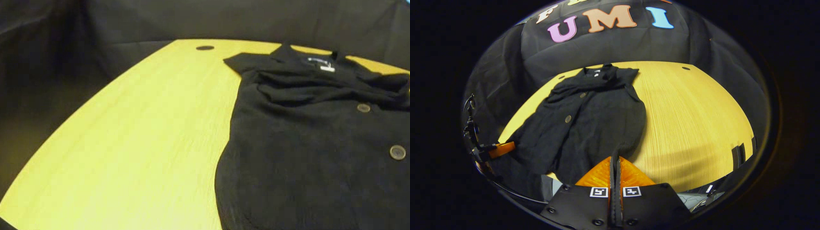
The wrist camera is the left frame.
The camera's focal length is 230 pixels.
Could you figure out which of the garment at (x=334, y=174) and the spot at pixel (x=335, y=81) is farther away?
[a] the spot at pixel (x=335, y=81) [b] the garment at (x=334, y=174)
a
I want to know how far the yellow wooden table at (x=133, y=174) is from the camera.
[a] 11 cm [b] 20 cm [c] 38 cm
b
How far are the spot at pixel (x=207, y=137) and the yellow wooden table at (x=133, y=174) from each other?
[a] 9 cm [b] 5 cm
a
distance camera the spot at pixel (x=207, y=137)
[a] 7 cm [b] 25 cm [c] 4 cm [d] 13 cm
b
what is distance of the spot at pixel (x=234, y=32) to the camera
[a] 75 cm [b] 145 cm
a
